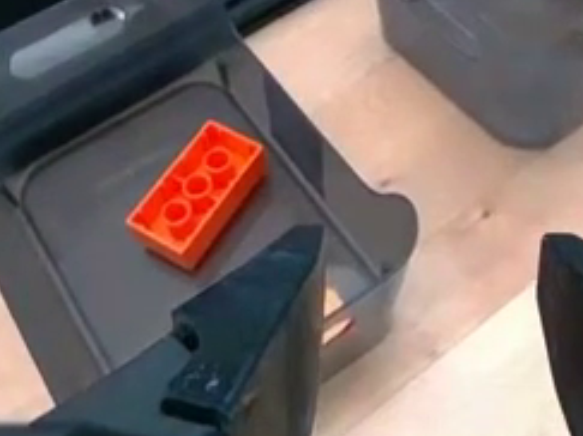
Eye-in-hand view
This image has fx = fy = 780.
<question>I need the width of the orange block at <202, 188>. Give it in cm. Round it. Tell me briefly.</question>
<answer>The orange block at <202, 188> measures 4 centimetres across.</answer>
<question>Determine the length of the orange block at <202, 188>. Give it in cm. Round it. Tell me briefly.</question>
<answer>End to end, the orange block at <202, 188> spans about 7 centimetres.</answer>
